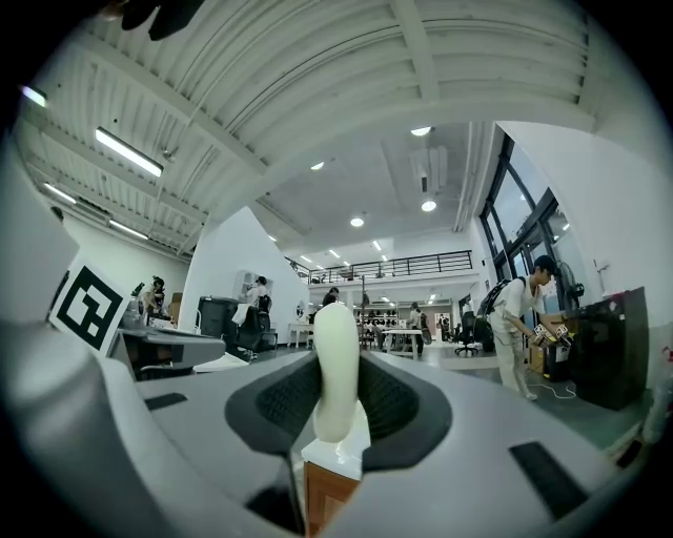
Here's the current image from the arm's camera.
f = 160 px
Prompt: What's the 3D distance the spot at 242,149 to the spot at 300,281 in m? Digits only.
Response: 4.59

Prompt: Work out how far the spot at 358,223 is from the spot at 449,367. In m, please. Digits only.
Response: 5.69

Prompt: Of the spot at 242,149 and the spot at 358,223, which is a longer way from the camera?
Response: spot at 358,223

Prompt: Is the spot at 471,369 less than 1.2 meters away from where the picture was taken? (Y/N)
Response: N

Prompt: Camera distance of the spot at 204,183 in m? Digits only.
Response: 1.87

